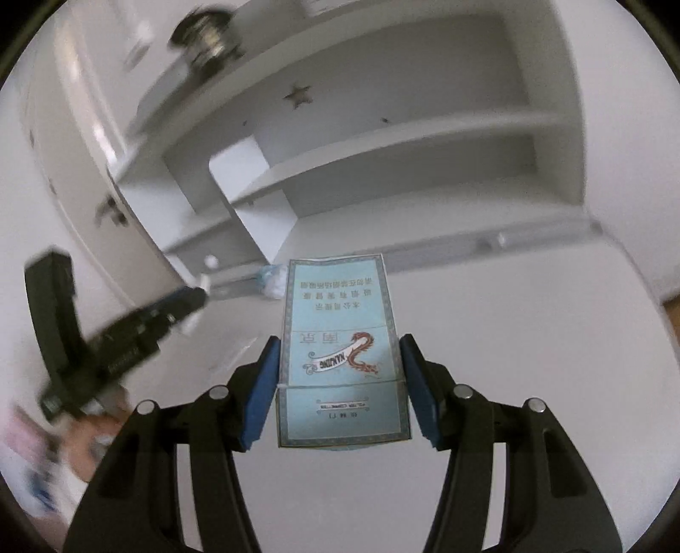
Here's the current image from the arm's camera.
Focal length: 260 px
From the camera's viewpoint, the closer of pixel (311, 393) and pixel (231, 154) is pixel (311, 393).
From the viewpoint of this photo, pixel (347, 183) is 0.491 m away.
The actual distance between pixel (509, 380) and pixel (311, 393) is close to 0.197 m.
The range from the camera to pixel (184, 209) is 0.567 m.
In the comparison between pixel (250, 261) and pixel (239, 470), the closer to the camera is pixel (239, 470).
